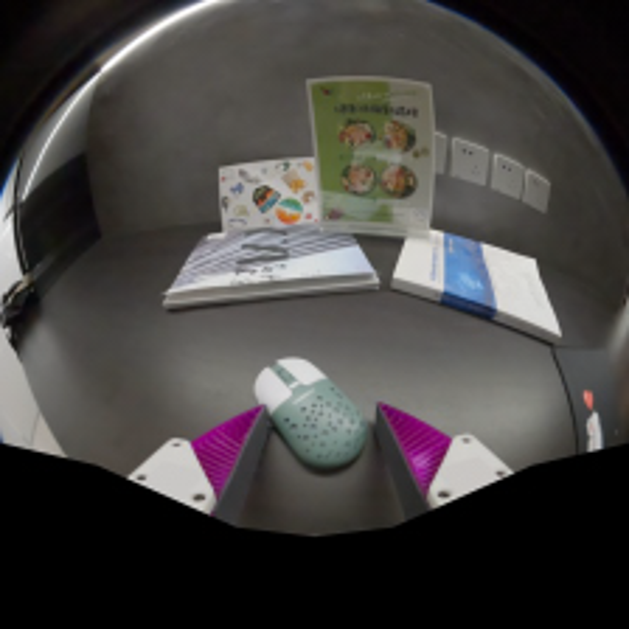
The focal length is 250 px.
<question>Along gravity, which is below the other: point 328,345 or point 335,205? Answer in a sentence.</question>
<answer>It's point 328,345.</answer>
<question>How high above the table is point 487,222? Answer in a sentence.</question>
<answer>It's 6.8 cm up.</answer>
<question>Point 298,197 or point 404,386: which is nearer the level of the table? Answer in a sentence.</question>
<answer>It's point 404,386.</answer>
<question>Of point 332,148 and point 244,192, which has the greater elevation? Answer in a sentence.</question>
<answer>It's point 332,148.</answer>
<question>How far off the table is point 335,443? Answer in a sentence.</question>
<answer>It's 2.6 cm up.</answer>
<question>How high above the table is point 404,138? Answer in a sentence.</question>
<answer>It's 20.8 cm up.</answer>
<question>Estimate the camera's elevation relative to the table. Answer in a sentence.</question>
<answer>The camera is at 19.6 cm.</answer>
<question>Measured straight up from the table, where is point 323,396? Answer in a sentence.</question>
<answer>Its height is 3.3 cm.</answer>
